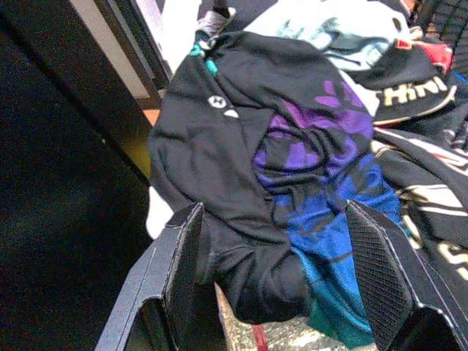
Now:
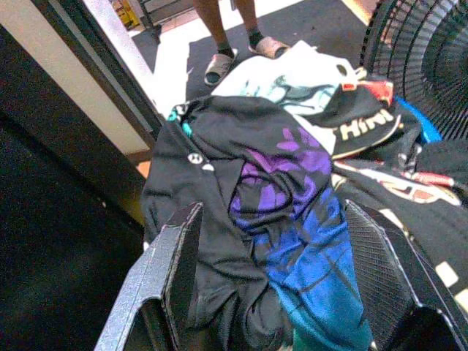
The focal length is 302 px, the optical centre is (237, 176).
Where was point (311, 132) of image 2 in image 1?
[354, 90]
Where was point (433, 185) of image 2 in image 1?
out of view
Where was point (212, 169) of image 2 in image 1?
[236, 116]
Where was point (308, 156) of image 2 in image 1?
[349, 116]
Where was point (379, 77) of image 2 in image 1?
[436, 41]
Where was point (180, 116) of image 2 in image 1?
[205, 51]
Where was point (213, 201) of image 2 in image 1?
[235, 151]
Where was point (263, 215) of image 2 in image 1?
[289, 174]
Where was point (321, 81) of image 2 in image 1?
[376, 32]
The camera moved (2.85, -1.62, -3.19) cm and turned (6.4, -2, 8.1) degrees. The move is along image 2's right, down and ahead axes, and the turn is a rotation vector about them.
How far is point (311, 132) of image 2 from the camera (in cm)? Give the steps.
Match in image 1: (354, 90)
Lens distortion: small
With the camera's turn undone = (354, 90) rotated by (-6.4, 2, -8.1) degrees = (352, 109)
Shift in x = 352 - 311 = 41 px
Pixels from centre = 352 - 237 = 115 px
Depth = (focal length × move right - pixels from centre × move ahead) / shift = (302 × 2.85 - 115 × (-3.19)) / 41 = (860.7 - (-366.85)) / 41 = 1227.55 / 41 = 29.9 cm
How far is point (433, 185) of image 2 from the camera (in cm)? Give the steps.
Match in image 1: out of view, so can't triangulate
Depth by eye ≈ 22.8 cm
